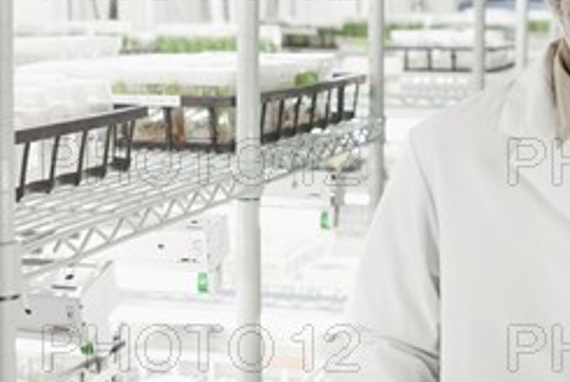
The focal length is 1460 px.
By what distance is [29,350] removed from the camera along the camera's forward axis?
2723mm

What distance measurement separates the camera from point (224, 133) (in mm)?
2676

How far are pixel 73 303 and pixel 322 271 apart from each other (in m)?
2.14

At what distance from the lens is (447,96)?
4.46 m

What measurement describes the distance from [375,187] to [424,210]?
1088mm

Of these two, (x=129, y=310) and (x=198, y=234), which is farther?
(x=129, y=310)

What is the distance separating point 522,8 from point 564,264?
307cm

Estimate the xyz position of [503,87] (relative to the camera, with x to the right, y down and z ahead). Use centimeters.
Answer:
(35, -16, 232)

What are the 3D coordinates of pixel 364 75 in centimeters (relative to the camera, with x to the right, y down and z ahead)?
(18, -27, 341)

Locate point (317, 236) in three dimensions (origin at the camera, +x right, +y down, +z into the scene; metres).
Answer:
(0.09, 0.13, 4.03)

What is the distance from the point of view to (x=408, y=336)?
2.25 meters

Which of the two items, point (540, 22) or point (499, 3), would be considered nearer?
point (540, 22)

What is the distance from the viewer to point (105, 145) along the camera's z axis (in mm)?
2201

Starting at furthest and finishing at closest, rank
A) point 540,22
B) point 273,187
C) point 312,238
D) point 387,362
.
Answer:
point 540,22, point 312,238, point 273,187, point 387,362

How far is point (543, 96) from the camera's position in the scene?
2200 mm

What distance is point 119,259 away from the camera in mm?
2407

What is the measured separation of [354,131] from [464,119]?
763 mm

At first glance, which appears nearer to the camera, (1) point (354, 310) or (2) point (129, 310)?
(1) point (354, 310)

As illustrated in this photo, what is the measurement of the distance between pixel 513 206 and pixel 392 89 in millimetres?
2372

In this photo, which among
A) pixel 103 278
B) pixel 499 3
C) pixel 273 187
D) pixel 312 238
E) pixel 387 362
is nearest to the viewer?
pixel 103 278

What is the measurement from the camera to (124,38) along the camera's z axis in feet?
13.5

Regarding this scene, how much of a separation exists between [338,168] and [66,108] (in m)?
1.42

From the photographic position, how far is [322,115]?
3117 mm
